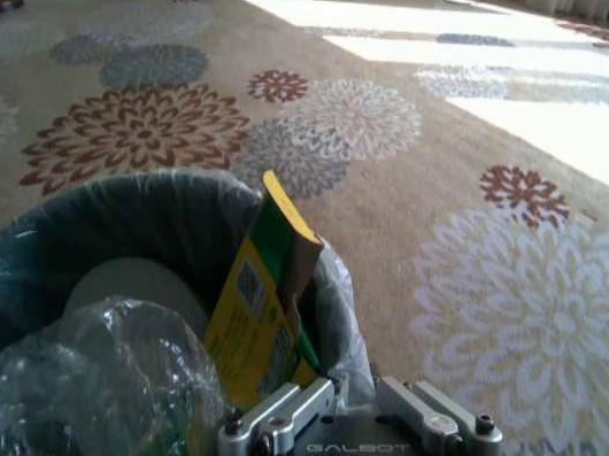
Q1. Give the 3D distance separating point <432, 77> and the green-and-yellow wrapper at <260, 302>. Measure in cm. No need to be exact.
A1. approx. 135 cm

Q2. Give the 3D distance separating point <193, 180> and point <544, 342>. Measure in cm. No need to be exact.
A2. approx. 66 cm

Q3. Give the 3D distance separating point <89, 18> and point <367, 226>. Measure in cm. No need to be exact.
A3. approx. 156 cm

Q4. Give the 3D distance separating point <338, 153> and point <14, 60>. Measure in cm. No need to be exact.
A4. approx. 121 cm

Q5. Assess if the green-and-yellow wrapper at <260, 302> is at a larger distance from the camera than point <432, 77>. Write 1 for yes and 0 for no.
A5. 0

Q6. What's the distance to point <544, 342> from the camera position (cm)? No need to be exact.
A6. approx. 62 cm

